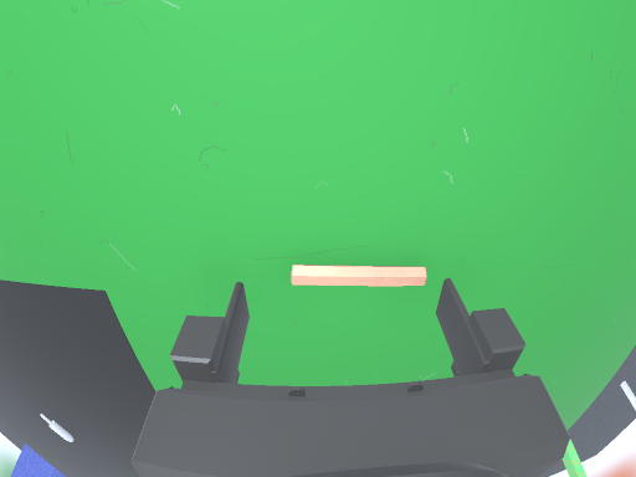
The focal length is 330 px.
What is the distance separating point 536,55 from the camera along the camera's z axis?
0.09m

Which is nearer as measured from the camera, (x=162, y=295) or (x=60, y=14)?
(x=60, y=14)

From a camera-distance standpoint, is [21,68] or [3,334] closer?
[21,68]

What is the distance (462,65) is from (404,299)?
0.344 feet

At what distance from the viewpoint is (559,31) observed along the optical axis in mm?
87

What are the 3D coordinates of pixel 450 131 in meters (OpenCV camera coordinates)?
(0.049, -0.040, 0.111)

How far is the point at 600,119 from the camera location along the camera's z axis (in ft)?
0.34

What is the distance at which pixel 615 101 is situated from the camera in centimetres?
9.9

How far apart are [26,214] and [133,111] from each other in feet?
0.30

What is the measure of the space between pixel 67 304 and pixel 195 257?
0.10 m

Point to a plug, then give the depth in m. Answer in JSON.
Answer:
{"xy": [59, 429], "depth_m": 0.244}

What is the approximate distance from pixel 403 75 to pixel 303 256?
3.19 inches

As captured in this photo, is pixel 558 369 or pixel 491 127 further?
pixel 558 369

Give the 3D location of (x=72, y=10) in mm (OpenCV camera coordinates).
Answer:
(-95, -88, 80)

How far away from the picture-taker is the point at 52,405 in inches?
8.84

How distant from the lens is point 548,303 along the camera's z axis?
0.16 metres

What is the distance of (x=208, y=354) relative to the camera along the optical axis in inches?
3.56

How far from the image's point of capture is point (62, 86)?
3.76 inches
